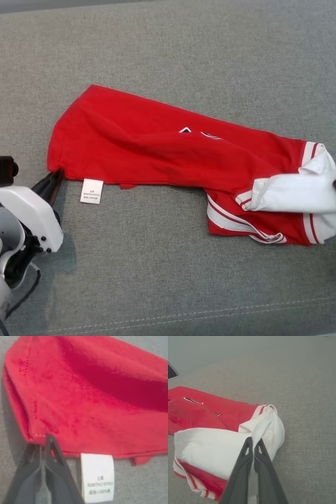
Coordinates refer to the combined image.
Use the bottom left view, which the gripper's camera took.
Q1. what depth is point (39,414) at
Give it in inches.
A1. 4.7 in

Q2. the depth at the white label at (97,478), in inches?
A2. 5.1 in

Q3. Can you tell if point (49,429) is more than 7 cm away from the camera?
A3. yep

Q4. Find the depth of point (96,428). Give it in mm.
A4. 142 mm

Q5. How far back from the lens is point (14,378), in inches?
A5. 4.9 in

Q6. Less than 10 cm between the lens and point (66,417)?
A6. nope

